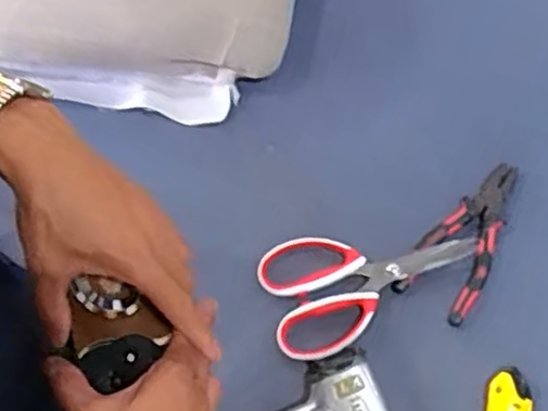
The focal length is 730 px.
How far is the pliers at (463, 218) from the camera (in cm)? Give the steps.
Edges: (519, 175), (447, 319)
Real size across the line of sight ≈ 14.5 cm
Size in pixels = sqrt((519 - 447)^2 + (319 - 175)^2) = 161 px
Distance from the camera = focal length * real size / size in pixels = 730 * 14.5 / 161 = 65.7 cm
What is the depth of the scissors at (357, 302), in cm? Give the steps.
Edges: (262, 256), (474, 256)
Real size across the line of sight ≈ 18.8 cm
Size in pixels = 474 - 262 = 212 px
Distance from the camera = focal length * real size / size in pixels = 730 * 18.8 / 212 = 64.7 cm
